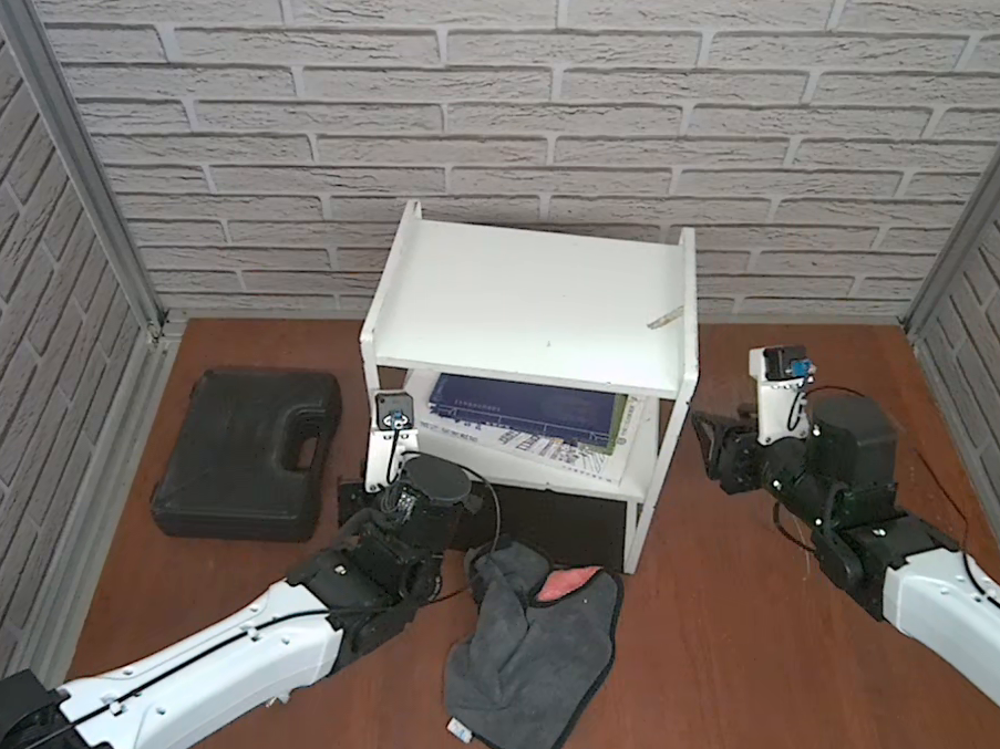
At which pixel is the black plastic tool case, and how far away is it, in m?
(209, 457), 1.002 m
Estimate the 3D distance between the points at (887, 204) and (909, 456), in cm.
34.8
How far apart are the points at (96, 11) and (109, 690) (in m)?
0.79
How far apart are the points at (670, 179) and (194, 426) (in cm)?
71.0
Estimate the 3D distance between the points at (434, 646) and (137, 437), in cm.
52.5
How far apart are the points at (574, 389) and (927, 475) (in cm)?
62.3
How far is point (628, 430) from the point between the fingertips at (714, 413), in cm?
9.3
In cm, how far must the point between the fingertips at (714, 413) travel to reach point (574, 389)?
22.3
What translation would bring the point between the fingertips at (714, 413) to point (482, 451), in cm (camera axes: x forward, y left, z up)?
0.0, 24.9, -4.2
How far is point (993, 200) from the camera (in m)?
1.06
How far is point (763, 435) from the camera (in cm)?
75.0
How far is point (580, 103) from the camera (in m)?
0.99
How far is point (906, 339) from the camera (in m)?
1.25
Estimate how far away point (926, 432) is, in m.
1.10
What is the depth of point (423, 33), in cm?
92.5
